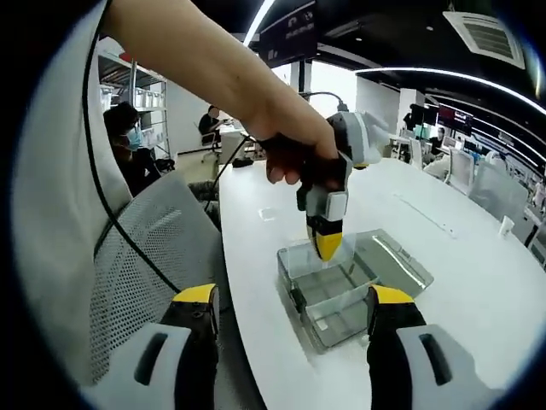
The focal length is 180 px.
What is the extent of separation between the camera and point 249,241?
0.351m

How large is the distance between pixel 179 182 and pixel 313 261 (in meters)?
0.278

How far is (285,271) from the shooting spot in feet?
0.776

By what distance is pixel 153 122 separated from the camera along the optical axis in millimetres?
2387

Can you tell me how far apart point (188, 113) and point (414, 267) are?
470.4 cm

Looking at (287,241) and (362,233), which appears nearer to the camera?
(362,233)

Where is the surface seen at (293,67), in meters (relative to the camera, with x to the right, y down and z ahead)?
(0.133, -3.509, 3.485)

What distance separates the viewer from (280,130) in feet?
0.560

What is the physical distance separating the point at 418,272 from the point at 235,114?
365 mm

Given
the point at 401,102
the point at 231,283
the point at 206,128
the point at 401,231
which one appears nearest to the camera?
the point at 231,283

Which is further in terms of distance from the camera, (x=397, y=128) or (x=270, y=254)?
(x=397, y=128)

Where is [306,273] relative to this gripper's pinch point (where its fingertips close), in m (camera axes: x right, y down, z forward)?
(0.020, 0.054, 0.156)

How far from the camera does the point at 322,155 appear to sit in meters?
0.177

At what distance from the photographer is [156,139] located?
2.192 metres

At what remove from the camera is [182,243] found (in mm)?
237

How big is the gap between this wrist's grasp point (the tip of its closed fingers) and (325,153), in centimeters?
12.3

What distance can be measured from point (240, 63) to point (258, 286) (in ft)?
0.943

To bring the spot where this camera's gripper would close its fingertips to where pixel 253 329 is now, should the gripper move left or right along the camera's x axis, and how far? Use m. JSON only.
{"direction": "left", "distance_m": 0.056}

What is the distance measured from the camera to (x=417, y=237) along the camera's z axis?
36.2 centimetres

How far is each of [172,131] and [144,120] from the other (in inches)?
51.88

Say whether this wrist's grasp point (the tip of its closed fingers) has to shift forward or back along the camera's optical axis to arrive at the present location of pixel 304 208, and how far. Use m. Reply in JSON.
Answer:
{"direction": "forward", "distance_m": 0.093}

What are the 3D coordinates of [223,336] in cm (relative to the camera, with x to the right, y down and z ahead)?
(-8.6, 17.1, 18.4)

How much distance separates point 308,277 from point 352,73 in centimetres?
575.4

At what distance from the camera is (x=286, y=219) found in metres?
0.421

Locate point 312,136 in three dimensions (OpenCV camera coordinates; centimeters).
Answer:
(2.5, -7.0, 16.7)

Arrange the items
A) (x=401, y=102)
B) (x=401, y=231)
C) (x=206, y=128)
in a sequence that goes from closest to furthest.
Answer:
(x=401, y=231) < (x=206, y=128) < (x=401, y=102)

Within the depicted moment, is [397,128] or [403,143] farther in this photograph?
[397,128]
